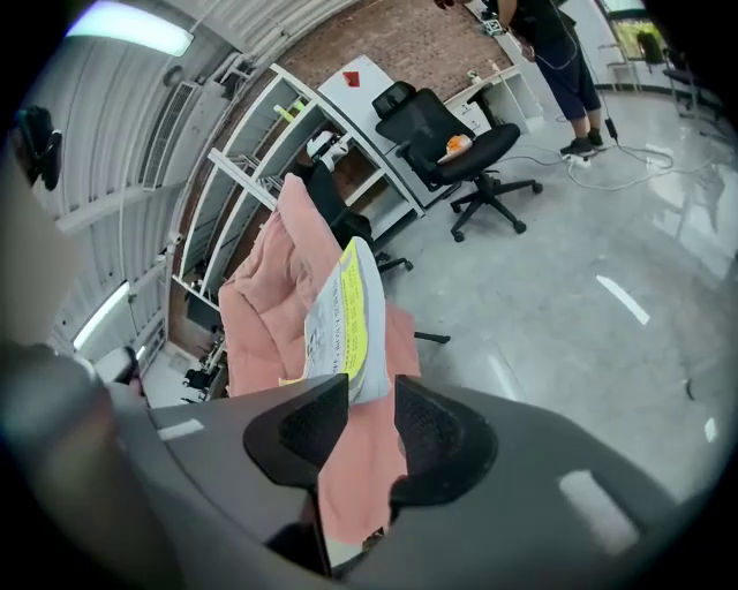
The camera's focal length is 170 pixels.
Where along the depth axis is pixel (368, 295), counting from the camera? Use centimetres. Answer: 17.6
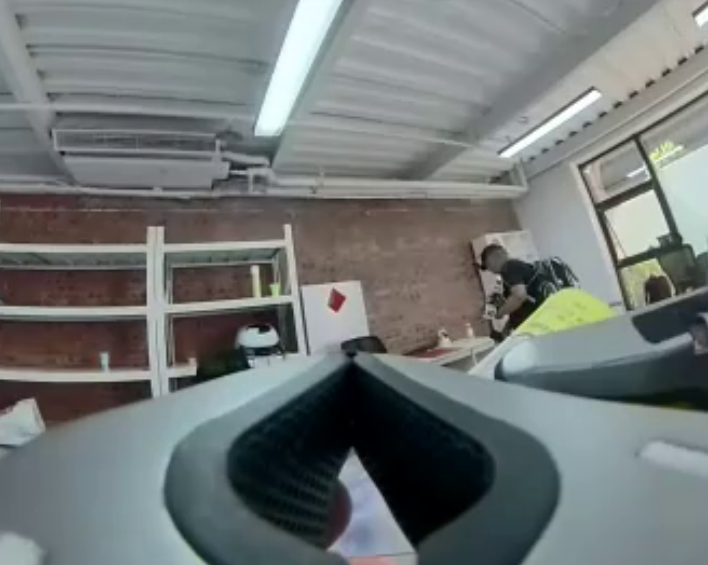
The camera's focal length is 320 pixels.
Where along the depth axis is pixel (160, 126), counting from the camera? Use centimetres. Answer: 208.9
